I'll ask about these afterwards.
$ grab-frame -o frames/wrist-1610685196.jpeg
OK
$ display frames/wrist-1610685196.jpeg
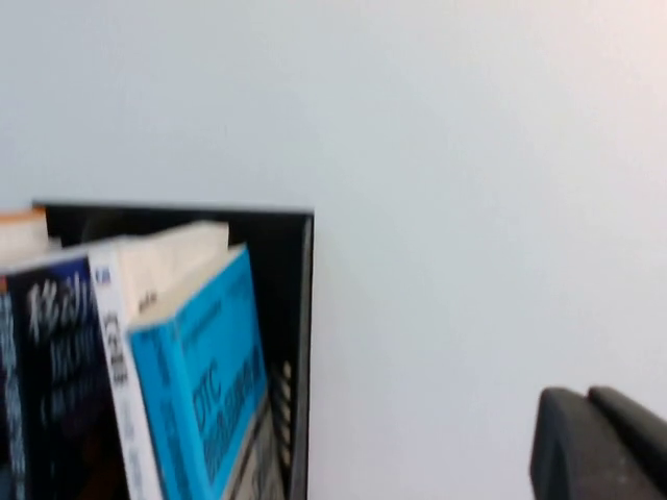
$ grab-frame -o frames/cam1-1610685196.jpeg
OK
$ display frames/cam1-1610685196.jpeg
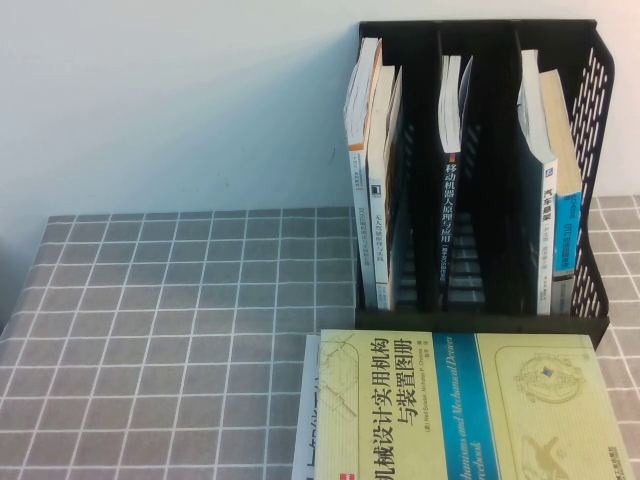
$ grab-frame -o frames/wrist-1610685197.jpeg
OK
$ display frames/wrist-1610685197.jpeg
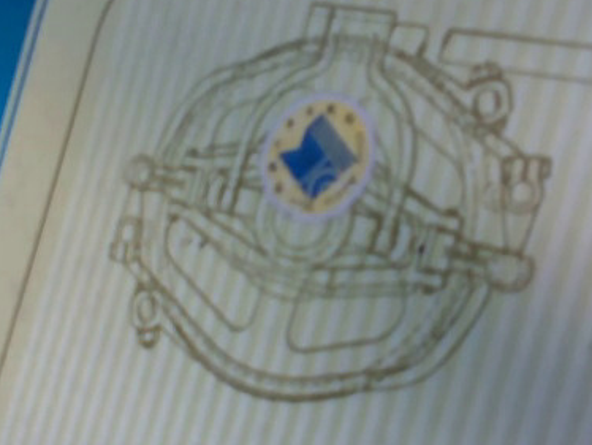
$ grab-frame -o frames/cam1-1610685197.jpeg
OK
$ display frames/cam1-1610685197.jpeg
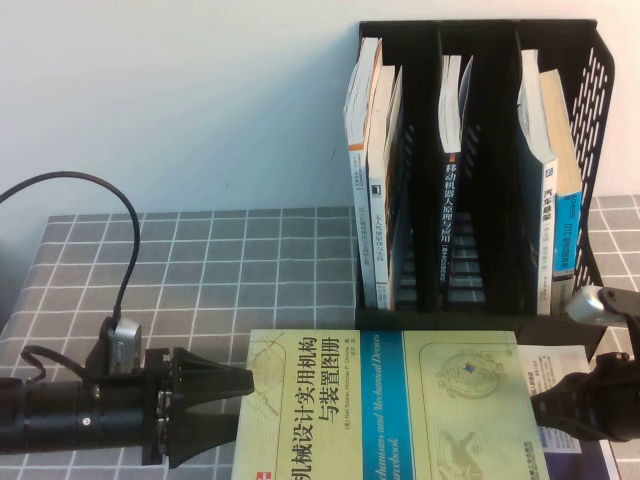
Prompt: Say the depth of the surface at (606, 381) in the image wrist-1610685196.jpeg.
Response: 49.3 cm

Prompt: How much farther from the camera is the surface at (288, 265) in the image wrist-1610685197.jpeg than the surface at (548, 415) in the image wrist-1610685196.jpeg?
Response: 3.4 cm

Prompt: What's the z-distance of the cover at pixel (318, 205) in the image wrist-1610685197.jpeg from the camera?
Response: 14.3 cm

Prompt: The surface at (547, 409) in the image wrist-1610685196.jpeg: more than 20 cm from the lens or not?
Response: Nope

